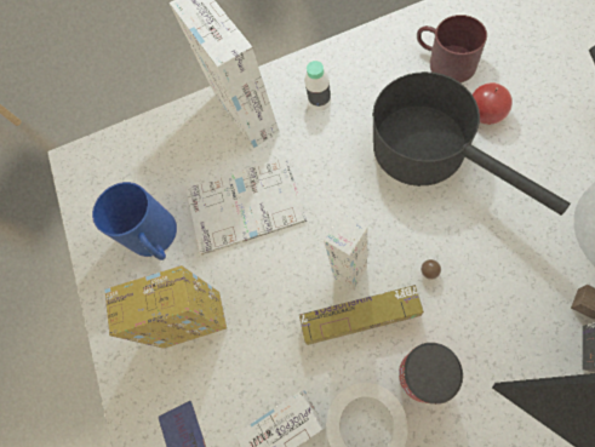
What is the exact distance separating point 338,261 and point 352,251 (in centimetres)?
6.2

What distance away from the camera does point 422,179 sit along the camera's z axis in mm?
753

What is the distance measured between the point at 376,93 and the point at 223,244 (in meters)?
0.398

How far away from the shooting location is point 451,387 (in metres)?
0.564

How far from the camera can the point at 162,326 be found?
61.7 centimetres

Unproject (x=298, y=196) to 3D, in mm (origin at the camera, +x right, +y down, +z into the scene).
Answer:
(2, -46, 792)

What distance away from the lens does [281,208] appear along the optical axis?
2.587 ft

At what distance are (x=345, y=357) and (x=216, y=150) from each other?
43.6cm

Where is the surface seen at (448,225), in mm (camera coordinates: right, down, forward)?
(251, 4, 747)

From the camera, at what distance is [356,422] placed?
66.6 centimetres

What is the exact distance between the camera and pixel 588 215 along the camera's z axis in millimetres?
665

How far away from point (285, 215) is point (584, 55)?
640 millimetres

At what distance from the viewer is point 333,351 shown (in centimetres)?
70.4

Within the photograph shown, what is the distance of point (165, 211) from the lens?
0.776 metres

